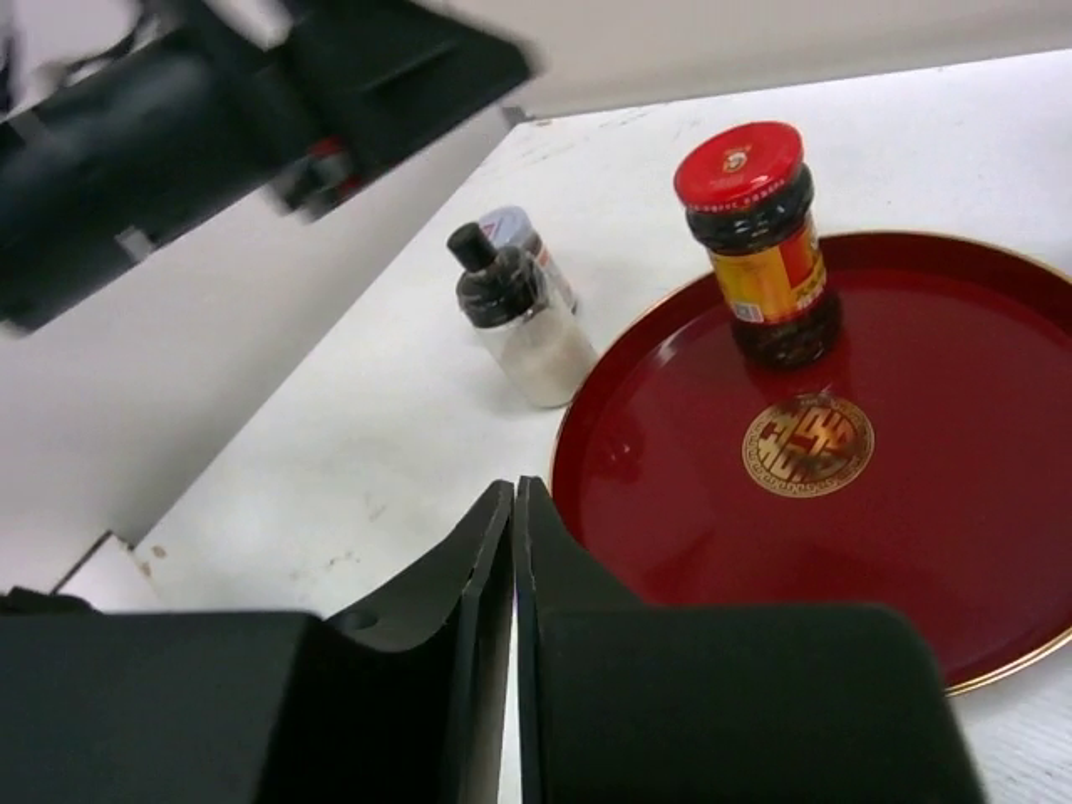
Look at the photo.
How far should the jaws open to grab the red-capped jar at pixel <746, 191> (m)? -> 0.055 metres, roughly.
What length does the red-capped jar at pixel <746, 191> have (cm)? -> That's around 14.2 centimetres.
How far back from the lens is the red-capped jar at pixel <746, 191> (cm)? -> Roughly 31.9 centimetres from the viewpoint.
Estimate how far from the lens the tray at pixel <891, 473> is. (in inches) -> Roughly 13.2 inches from the viewpoint.
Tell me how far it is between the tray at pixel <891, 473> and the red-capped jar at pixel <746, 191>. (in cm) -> About 16.1 centimetres.
